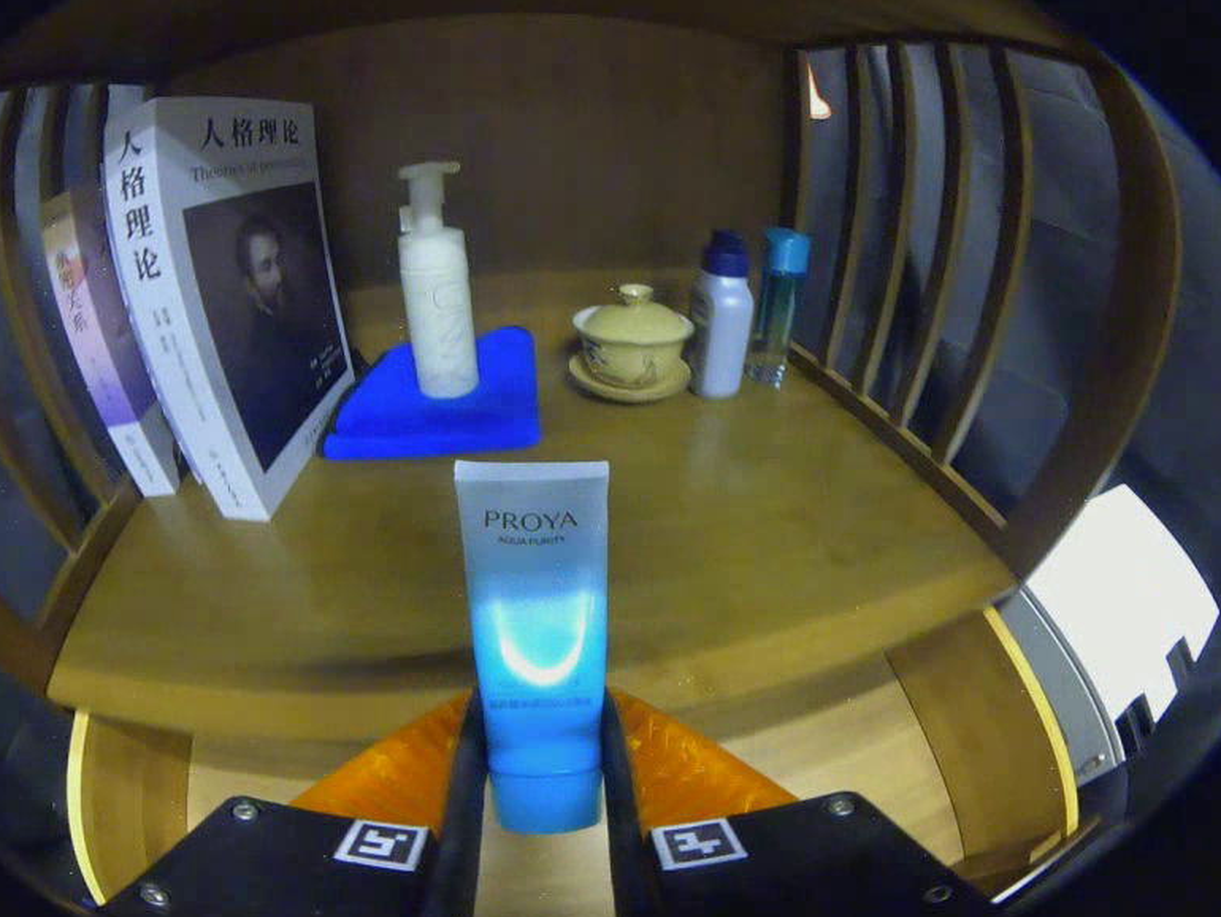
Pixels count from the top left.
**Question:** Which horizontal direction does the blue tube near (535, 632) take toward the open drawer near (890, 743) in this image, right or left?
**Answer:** right

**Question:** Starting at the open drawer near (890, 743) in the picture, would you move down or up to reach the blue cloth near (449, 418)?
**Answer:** up

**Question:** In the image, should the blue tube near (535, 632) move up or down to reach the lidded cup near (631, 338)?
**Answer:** up

